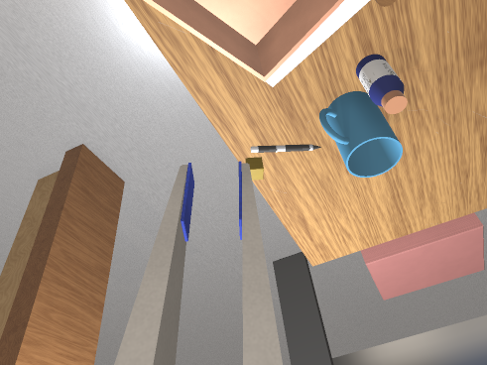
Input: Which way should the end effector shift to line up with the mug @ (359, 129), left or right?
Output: right
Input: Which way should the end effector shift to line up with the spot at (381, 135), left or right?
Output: right
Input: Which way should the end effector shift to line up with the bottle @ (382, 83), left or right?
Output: right
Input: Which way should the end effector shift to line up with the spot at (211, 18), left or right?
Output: left
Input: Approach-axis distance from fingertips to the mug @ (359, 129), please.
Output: 317 millimeters
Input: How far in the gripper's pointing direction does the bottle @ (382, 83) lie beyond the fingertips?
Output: 335 millimeters
